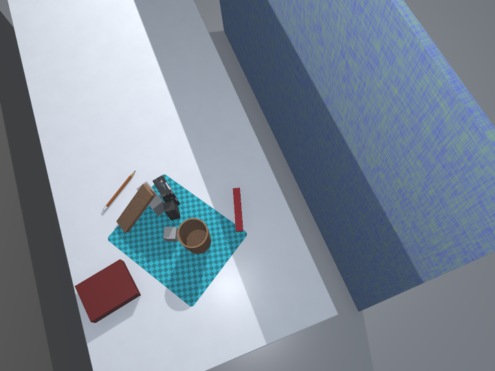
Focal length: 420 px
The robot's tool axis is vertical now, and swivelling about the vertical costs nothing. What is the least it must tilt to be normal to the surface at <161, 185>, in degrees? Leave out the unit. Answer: 0
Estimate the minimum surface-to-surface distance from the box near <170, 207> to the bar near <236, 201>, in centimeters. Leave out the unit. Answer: 15.3
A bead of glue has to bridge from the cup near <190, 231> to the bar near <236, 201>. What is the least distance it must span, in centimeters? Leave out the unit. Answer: 7.0
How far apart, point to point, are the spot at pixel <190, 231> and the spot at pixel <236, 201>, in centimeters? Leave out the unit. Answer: 15.4
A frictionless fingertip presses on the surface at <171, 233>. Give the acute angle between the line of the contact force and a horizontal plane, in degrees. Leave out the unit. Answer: 89
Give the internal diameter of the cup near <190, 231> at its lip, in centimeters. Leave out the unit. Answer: 7.1
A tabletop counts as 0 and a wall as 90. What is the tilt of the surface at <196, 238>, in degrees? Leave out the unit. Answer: 0
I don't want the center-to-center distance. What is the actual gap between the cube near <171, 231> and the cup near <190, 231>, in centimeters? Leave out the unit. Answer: 2.0
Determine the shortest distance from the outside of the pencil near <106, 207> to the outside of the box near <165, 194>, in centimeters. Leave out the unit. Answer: 10.4
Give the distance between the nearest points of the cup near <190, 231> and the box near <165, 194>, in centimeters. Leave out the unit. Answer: 8.3
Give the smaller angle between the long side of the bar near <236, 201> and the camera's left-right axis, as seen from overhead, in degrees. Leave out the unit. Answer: 85
